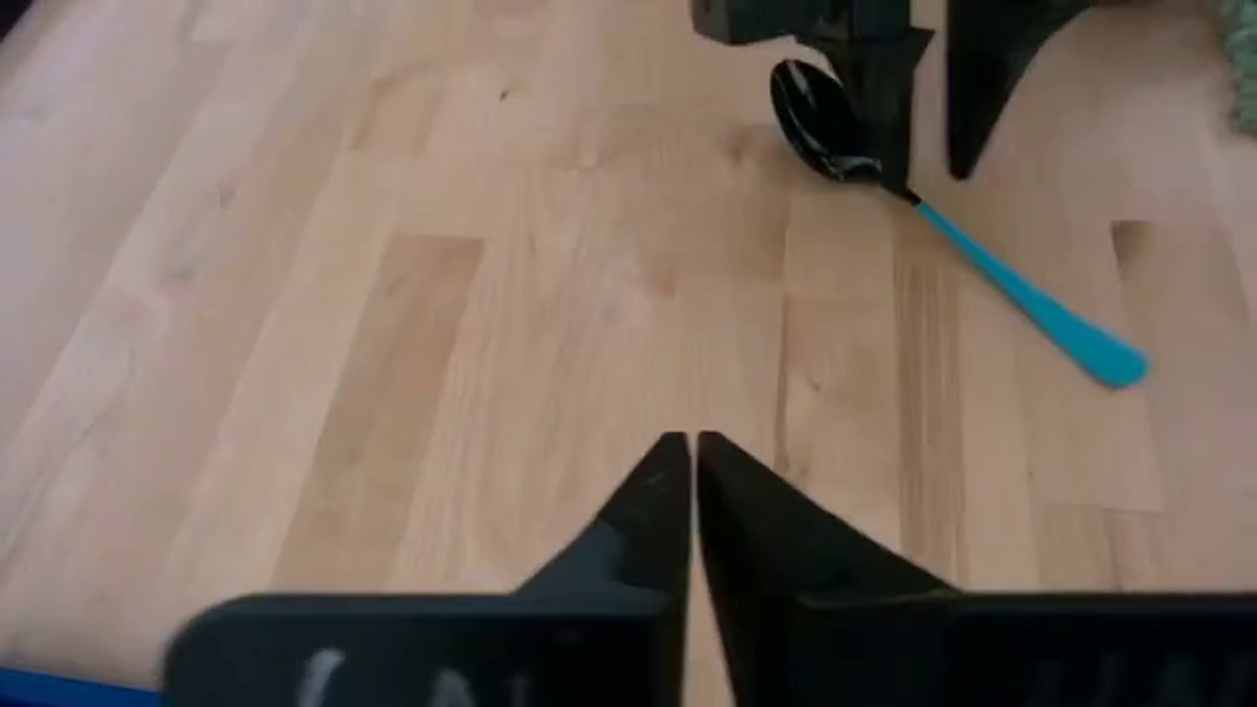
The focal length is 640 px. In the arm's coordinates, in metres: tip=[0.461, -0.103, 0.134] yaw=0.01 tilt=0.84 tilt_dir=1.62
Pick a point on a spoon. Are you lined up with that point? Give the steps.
Spoon: pixel (818, 118)
Going straight down, the gripper lands at: (682, 588)
Error right in the picture ≈ 0.069 m
Error up in the picture ≈ 0.198 m
Picture right, in the arm's axes = (cos(yaw), sin(yaw)) = (cos(0.01), sin(0.01)) = (1.000, 0.010)
Picture up, in the arm's axes = (-sin(yaw), cos(yaw)) = (-0.010, 1.000)
Move = error right * picture right + error up * picture up = 0.069 * (1.000, 0.010) + 0.198 * (-0.010, 1.000) = (0.067, 0.199) m
New position = tip + move = (0.461, -0.103) + (0.067, 0.199) = (0.528, 0.096) m
Distance to move = sqrt(0.067^2 + 0.199^2) = 0.210 m
Lined up (within 0.02 m)? 0.210 >= 0.02, so no
